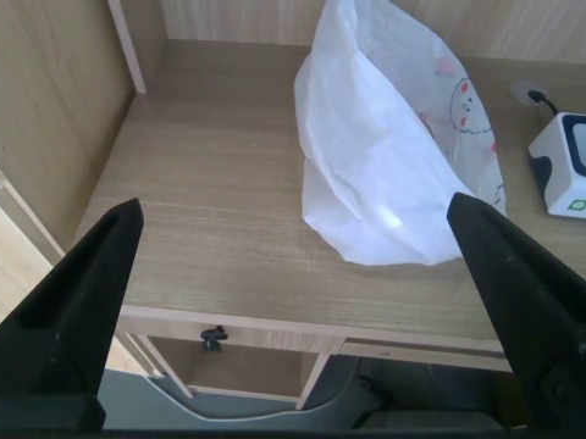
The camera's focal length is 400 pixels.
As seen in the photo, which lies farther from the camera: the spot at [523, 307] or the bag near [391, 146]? The bag near [391, 146]
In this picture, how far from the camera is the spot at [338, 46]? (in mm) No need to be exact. 420mm
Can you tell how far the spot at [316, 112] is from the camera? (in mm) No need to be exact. 434mm
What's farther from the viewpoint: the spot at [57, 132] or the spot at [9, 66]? The spot at [57, 132]
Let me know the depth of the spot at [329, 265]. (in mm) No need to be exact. 434mm
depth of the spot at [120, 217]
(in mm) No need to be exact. 110mm
